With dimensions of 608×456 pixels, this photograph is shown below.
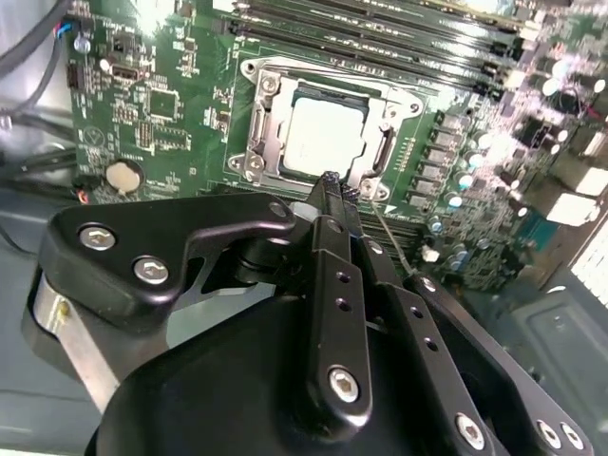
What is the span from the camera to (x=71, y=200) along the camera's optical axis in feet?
0.854

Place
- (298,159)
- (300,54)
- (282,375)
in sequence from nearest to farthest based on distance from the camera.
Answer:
(282,375) < (300,54) < (298,159)

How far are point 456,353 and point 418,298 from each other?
0.058 feet

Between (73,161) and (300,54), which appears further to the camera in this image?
(73,161)

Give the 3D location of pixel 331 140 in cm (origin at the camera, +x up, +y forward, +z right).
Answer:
(4.9, 21.4, 1.6)

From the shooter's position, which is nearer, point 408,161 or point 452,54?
point 452,54

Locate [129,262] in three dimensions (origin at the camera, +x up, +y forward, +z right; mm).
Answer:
(-7, 70, -32)

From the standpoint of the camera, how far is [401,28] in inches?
7.46

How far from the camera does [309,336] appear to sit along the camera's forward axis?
0.070 m

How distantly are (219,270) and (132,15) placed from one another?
0.158m

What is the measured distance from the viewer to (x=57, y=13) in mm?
167

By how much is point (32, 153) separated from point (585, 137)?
0.340 meters

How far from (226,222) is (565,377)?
197 mm

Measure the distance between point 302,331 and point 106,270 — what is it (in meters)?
0.038

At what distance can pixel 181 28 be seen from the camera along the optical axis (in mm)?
192

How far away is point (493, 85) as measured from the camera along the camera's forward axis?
196 mm

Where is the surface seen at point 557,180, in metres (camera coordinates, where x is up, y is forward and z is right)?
(0.028, 0.223, 0.152)

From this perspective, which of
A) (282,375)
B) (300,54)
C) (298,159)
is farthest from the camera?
(298,159)

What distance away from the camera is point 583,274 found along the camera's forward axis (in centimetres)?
21.7

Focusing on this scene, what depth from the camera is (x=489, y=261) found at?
0.270 m

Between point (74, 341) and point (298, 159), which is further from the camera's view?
point (298, 159)

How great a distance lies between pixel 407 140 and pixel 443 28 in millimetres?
60

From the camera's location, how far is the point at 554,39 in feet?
0.636
